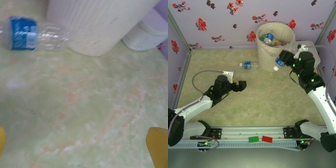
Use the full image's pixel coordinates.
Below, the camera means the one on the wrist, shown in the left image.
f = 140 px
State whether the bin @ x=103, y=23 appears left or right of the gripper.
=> right
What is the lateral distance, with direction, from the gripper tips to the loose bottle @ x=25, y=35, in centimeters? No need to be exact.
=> 9 centimeters to the left
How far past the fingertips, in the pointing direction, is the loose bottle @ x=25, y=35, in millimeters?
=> roughly 197 millimeters
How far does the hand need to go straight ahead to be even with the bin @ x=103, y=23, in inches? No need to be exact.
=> roughly 10 inches
